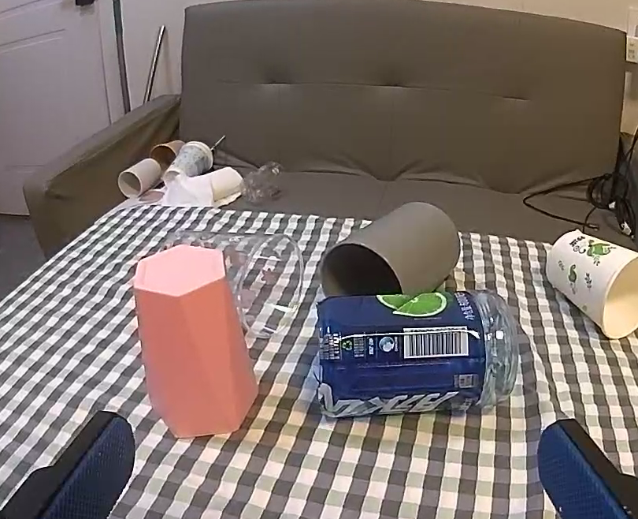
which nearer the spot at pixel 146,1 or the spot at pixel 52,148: spot at pixel 146,1
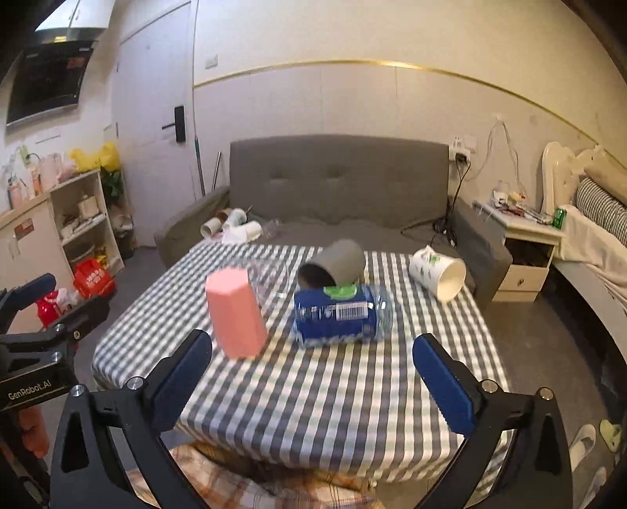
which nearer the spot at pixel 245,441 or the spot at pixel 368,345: spot at pixel 245,441
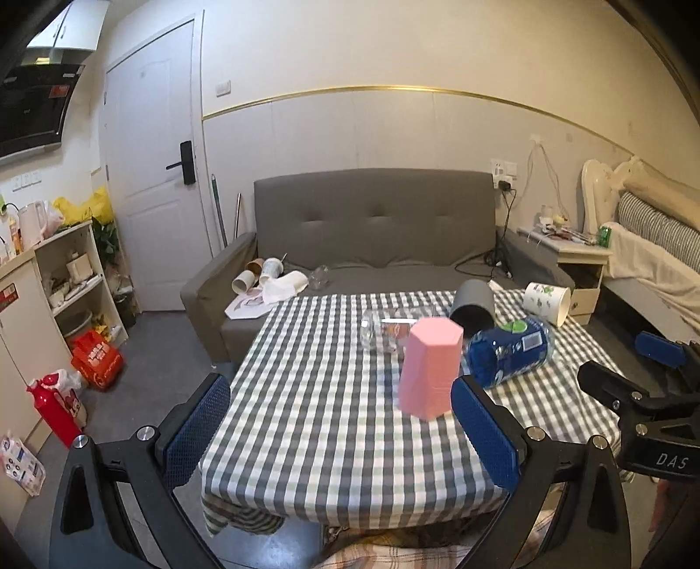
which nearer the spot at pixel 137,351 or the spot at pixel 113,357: spot at pixel 113,357
